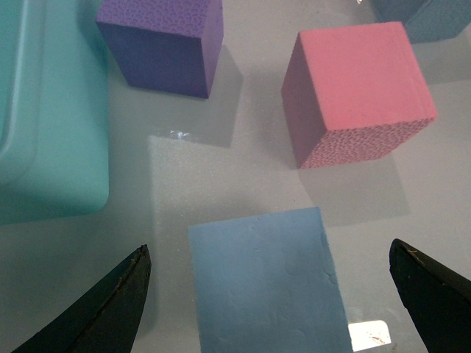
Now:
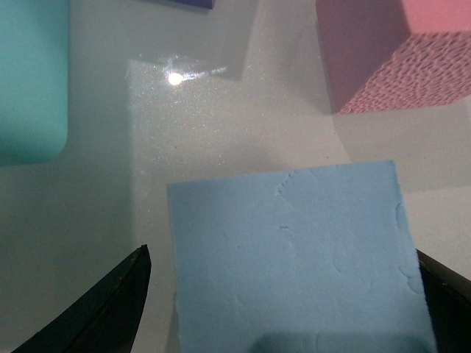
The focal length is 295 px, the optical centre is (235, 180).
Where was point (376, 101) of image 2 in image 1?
[324, 160]
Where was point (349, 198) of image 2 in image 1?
[293, 231]
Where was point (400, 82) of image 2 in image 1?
[335, 150]
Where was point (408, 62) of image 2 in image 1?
[333, 142]
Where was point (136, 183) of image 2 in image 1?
[157, 225]
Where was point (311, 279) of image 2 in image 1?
[272, 279]
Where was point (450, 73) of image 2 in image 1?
[366, 144]
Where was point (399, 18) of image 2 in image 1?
[322, 119]
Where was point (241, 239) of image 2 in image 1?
[231, 257]
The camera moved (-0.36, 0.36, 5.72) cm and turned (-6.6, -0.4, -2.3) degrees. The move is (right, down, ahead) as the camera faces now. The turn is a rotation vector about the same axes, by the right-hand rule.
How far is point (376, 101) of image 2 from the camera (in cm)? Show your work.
Match in image 1: (324, 160)
Lens distortion: small
Without the rotation = (324, 160) rotated by (6.6, 0.4, 2.3) degrees = (329, 129)
Disparity in x = 329 - 376 = -47 px
Pixels from centre = 329 - 235 = 94 px
Depth = (focal length · move right - pixels from centre · move ahead) / disparity = (295 · (-0.36) - 94 · 5.72) / (-47) = (-106.2 - 537.68) / (-47) = -643.88 / (-47) = 13.7 cm
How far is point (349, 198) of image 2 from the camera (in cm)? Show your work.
Match in image 1: (293, 231)
Lens distortion: small
Without the rotation = (293, 231) rotated by (6.6, 0.4, 2.3) degrees = (293, 199)
Disparity in x = 293 - 349 = -56 px
Pixels from centre = 293 - 235 = 58 px
Depth = (focal length · move right - pixels from centre · move ahead) / disparity = (295 · (-0.36) - 58 · 5.72) / (-56) = (-106.2 - 331.76) / (-56) = -437.96 / (-56) = 7.8 cm
